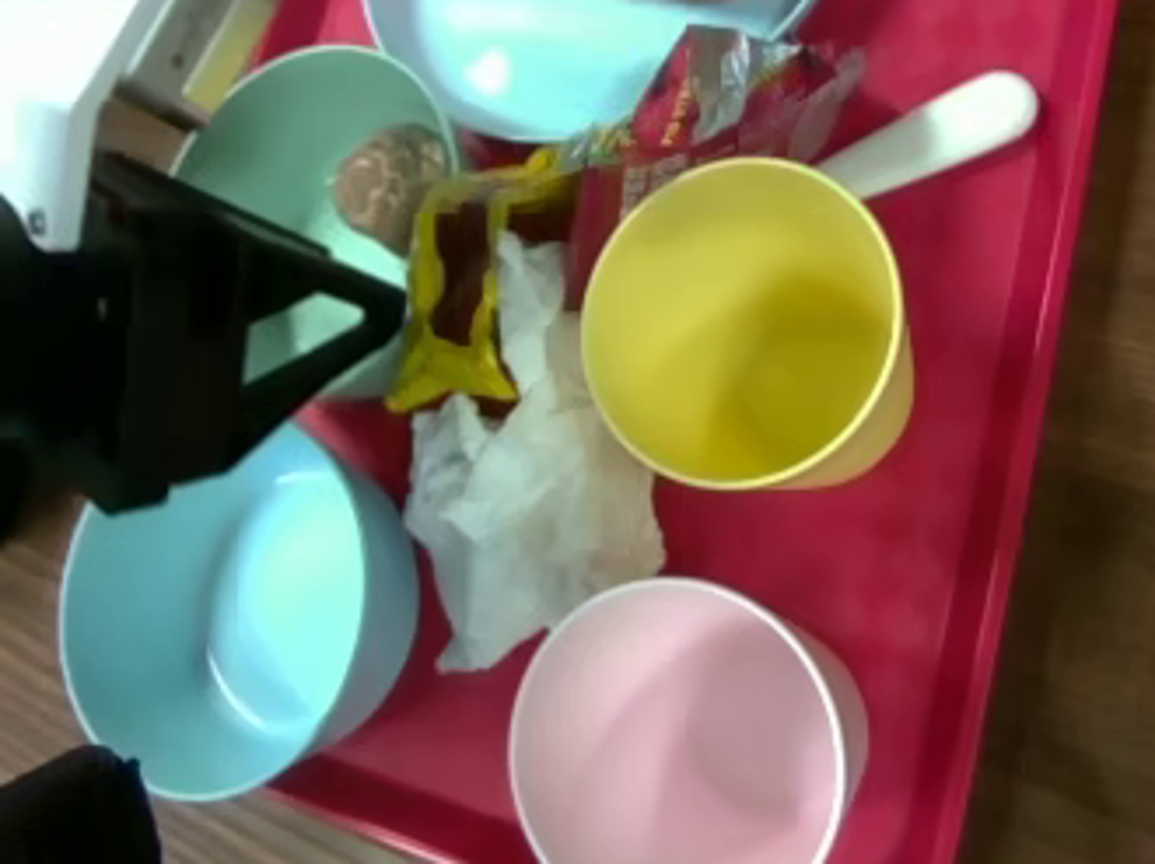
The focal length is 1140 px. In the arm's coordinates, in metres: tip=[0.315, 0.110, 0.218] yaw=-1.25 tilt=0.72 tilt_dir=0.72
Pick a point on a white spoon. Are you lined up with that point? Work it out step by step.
White spoon: pixel (943, 124)
Spot straight below the gripper: (948, 702)
Gap right in the image ≈ 0.006 m
Gap up in the image ≈ 0.161 m
Image right, in the arm's axes = (cos(yaw), sin(yaw)) = (cos(-1.25), sin(-1.25)) = (0.315, -0.949)
Image up, in the arm's axes = (-sin(yaw), cos(yaw)) = (0.949, 0.315)
Move = gap right × image right + gap up × image up = 0.006 × (0.315, -0.949) + 0.161 × (0.949, 0.315) = (0.155, 0.045) m
New position = tip + move = (0.315, 0.110) + (0.155, 0.045) = (0.470, 0.155) m
Distance to move = √(0.155² + 0.045²) = 0.161 m
Lined up (within 0.02 m)? 0.161 ≥ 0.02, so no
